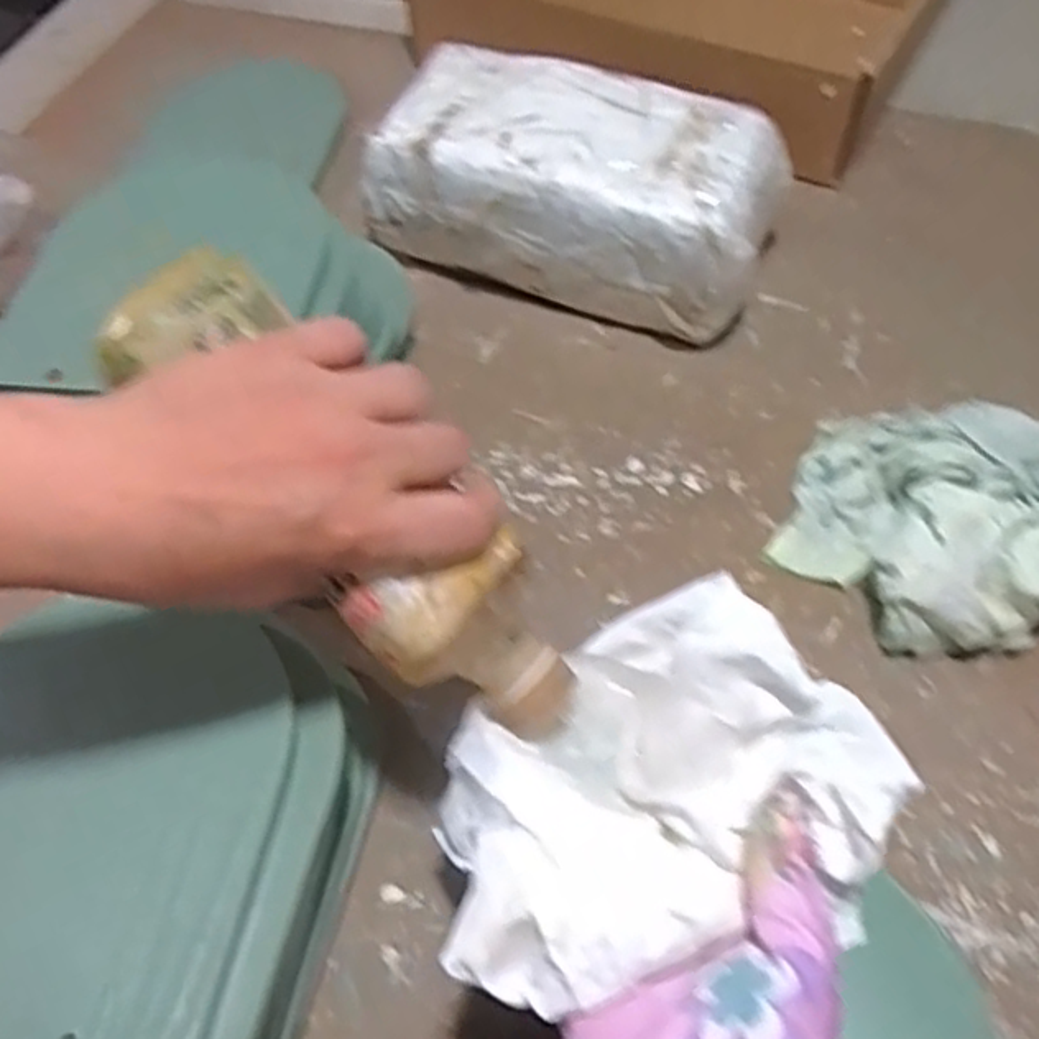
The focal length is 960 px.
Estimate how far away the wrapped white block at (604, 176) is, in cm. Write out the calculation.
Endpoints: (375, 128), (767, 240)
Physical span ≈ 25.5 cm
Span in pixels = sqrt((767 - 375)^2 + (240 - 128)^2) = 408 px
Distance from the camera = focal length * physical span / span in pixels = 960 * 25.5 / 408 = 60.0 cm
